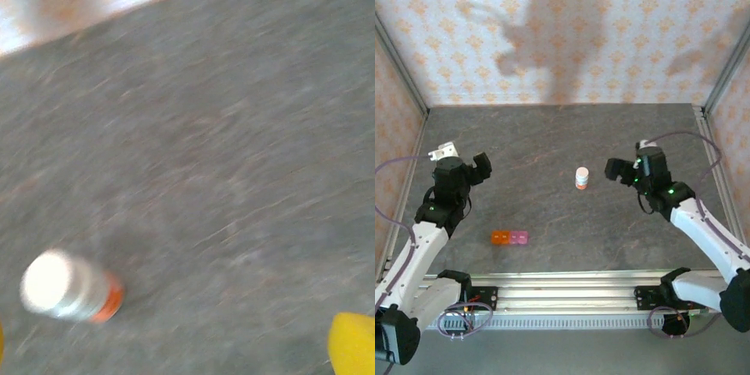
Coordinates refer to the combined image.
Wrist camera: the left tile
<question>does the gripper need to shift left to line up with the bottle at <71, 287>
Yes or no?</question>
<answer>Yes</answer>
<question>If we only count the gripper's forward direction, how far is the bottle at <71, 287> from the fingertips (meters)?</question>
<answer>0.117 m</answer>
